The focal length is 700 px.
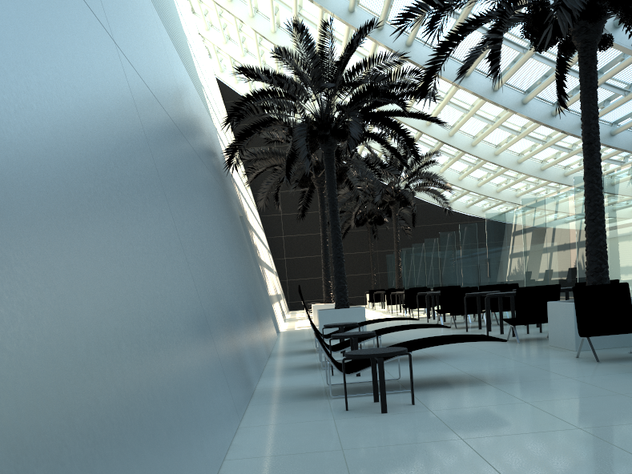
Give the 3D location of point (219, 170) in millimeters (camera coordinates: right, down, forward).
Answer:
(-2016, -1340, 15278)

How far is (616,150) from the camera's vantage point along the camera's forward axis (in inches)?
922

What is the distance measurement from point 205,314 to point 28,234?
361 centimetres

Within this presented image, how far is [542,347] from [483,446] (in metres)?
6.10

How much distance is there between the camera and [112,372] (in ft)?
9.17

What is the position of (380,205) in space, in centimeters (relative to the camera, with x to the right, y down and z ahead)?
(264, -123, 2901)

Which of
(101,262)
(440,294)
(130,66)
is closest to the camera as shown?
(101,262)

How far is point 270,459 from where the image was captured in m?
4.45

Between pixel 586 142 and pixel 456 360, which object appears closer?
pixel 456 360

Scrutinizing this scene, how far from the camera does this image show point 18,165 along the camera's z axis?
2.61 metres

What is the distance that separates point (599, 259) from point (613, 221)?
7.96ft

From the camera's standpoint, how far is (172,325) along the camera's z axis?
4378 mm

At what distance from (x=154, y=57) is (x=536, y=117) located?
1539cm

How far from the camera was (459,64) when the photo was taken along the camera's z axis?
71.6 ft

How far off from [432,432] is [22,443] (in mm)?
3564

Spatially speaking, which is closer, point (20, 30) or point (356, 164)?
point (20, 30)

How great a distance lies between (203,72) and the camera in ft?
81.3

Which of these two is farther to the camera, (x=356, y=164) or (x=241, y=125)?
(x=241, y=125)

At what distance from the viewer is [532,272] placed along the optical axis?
1490cm

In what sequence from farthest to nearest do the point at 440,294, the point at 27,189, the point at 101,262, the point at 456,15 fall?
1. the point at 456,15
2. the point at 440,294
3. the point at 101,262
4. the point at 27,189

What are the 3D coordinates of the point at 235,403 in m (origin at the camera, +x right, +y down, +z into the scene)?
(-0.71, 1.43, 5.94)

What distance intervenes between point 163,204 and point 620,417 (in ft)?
12.6

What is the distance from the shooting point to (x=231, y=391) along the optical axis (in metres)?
5.93
